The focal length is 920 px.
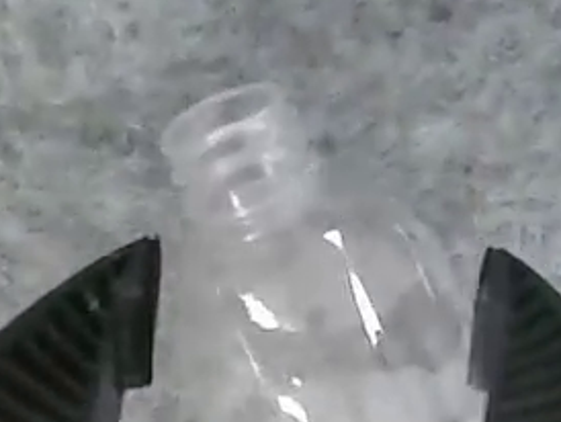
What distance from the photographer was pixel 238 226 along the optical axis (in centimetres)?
15.3

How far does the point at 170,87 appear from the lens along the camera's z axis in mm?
143

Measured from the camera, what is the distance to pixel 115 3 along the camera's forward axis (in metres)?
0.137

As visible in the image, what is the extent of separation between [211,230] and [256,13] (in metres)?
0.036

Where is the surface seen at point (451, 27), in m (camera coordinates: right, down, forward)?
(0.028, -0.029, 0.147)

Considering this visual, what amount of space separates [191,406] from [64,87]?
6.0 centimetres

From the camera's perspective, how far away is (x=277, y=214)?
0.503 ft

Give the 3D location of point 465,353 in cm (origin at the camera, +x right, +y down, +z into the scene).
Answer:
(3.3, 2.5, 16.7)

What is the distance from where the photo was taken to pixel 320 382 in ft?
0.542

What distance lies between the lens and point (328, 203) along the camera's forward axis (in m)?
0.154

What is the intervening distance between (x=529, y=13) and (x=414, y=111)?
0.96 inches

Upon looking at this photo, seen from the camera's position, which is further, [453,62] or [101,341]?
[453,62]

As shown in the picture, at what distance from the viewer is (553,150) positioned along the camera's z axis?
0.157m

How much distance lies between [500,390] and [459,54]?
0.204ft

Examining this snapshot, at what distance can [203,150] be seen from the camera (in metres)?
0.148

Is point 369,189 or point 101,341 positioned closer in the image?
point 101,341

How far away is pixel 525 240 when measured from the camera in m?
0.162

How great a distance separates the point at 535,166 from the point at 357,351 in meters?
0.044

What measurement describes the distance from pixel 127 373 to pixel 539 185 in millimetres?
79

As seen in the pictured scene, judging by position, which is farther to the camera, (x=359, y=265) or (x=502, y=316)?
(x=359, y=265)

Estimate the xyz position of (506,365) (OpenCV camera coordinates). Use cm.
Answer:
(2.6, 1.8, 11.0)
